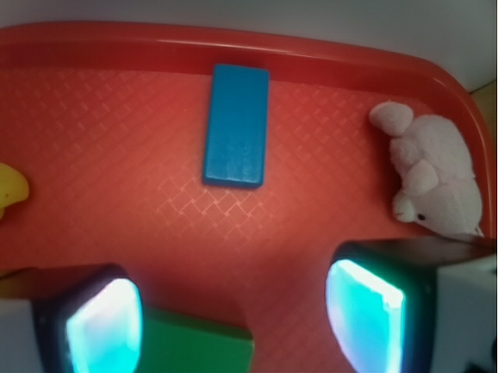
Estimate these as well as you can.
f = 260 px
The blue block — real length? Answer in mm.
Approximately 64 mm.
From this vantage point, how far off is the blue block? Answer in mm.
Depth: 128 mm.
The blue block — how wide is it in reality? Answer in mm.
About 30 mm across.
